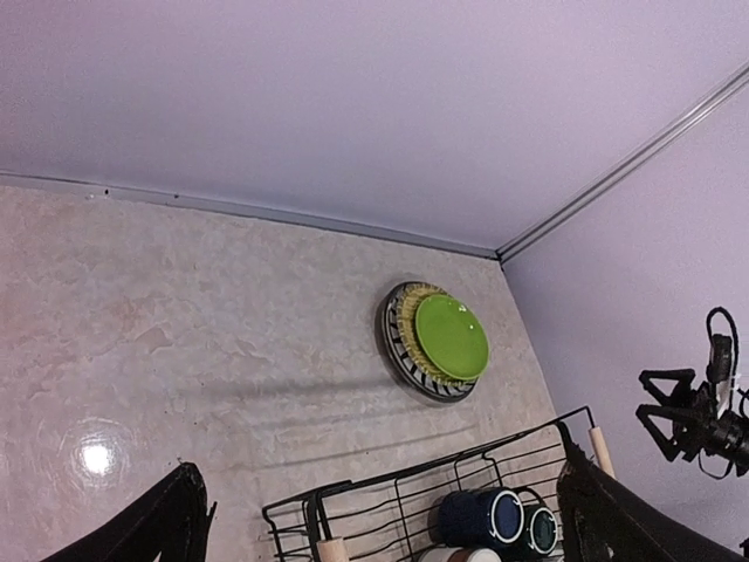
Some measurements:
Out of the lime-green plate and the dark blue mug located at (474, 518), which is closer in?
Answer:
dark blue mug
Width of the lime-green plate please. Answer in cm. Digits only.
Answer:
14.9
